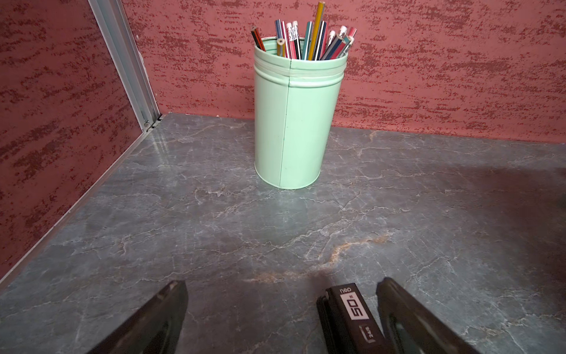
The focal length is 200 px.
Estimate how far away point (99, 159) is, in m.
0.34
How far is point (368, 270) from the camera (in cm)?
21.0
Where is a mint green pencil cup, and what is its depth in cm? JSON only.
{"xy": [297, 86], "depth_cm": 19.3}
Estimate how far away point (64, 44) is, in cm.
27.3
